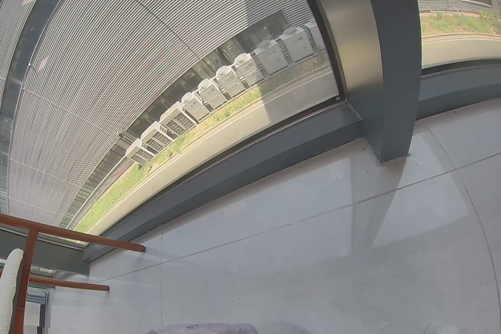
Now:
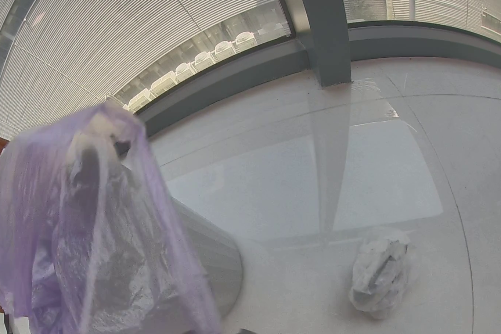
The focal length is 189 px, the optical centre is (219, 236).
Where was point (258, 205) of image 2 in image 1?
[332, 302]
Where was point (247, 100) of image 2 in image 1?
[301, 177]
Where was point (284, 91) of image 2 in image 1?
[340, 167]
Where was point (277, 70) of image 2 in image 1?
[330, 141]
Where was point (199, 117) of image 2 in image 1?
[249, 193]
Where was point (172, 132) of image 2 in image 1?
[219, 208]
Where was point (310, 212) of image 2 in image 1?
[381, 309]
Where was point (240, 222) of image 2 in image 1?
[316, 318]
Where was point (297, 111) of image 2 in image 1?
[359, 195]
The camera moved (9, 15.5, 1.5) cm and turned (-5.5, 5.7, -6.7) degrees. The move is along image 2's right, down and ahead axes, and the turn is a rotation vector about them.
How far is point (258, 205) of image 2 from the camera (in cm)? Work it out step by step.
Match in image 1: (332, 302)
Lens distortion: too large to triangulate
Depth ~ 30.2 cm
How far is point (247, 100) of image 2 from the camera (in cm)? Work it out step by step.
Match in image 1: (301, 177)
Lens distortion: too large to triangulate
Depth ~ 35.9 cm
